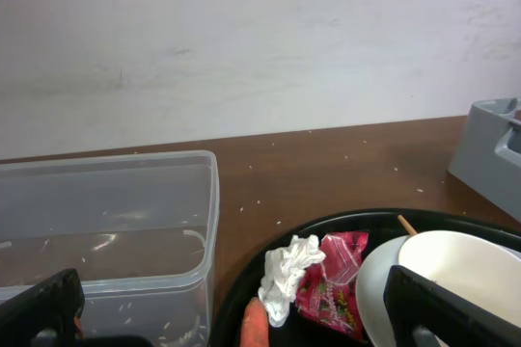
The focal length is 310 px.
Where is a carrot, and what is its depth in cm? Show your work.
Location: (255, 326)
Edges: (242, 321), (267, 321)
Size in the image = 267 - 242 = 25 px
True size ~ 2.0 cm
Depth = focal length * true size / size in the image = 310 * 2.0 / 25 = 24.8 cm
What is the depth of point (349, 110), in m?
0.63
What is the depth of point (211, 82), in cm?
57.7
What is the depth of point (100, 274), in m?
0.33
